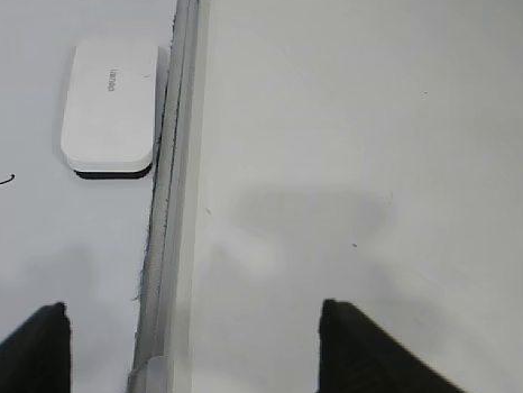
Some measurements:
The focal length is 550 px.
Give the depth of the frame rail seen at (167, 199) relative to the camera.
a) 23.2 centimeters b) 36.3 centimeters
b
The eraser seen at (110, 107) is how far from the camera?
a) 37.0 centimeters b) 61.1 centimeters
a
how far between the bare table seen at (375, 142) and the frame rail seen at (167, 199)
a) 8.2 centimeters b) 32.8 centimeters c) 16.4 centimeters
c
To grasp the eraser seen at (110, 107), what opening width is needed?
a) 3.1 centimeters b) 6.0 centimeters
b
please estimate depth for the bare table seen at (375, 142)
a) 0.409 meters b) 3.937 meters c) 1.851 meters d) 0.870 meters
a
